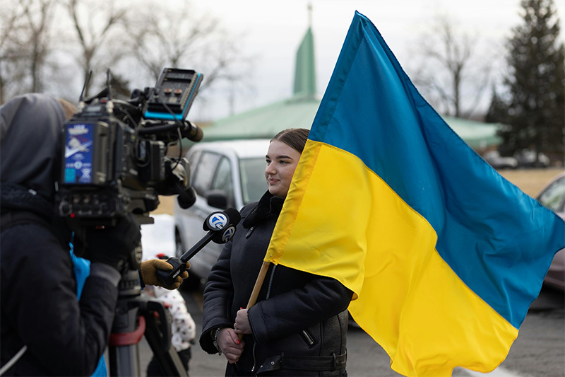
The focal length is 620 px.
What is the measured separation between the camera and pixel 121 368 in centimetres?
214

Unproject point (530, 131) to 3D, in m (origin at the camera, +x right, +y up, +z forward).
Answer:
(19.28, 4.45, 48.31)

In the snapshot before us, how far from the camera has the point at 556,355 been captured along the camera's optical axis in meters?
6.02

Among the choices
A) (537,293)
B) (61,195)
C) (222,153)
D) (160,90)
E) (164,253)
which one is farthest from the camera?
(222,153)

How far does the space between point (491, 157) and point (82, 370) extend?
60.0 m

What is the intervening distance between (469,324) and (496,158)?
2202 inches

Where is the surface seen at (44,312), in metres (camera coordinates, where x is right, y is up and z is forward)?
(-0.72, -0.37, 1.87)

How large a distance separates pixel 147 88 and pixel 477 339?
2.04 meters

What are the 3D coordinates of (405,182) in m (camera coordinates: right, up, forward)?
(0.61, 0.03, 3.10)

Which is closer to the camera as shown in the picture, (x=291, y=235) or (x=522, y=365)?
(x=291, y=235)

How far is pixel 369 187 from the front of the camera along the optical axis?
3064 mm

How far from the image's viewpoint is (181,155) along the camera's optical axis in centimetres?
230

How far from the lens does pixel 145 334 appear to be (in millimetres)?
2355

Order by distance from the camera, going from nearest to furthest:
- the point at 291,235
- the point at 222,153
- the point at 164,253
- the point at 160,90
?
the point at 160,90 → the point at 291,235 → the point at 164,253 → the point at 222,153

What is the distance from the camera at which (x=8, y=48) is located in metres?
23.0

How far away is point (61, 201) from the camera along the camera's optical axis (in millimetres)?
1919

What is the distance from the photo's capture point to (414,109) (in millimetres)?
3326

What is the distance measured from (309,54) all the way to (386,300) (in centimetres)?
2867

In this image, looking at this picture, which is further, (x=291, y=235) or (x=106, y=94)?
(x=291, y=235)

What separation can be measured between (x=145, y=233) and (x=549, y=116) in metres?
46.7

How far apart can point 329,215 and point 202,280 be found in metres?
6.76

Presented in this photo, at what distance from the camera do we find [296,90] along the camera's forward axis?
32.8 meters

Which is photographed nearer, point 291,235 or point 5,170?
point 5,170
